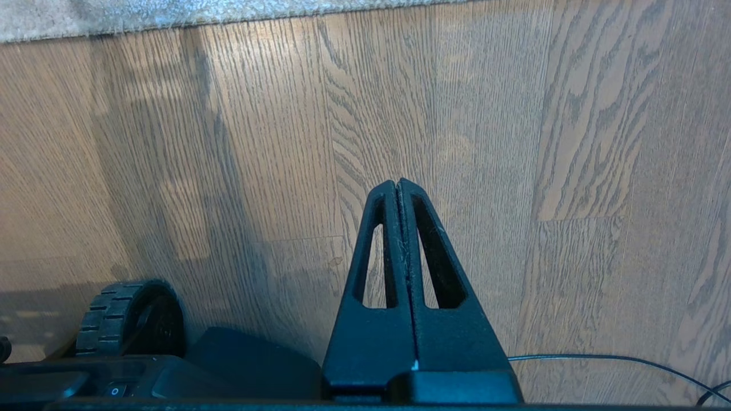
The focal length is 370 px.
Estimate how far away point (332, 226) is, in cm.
49.3
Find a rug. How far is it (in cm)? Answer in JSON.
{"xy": [34, 19], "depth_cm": 38.5}
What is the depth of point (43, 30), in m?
0.39
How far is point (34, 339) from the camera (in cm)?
58.2
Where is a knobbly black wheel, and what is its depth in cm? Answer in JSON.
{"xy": [133, 317], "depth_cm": 44.4}
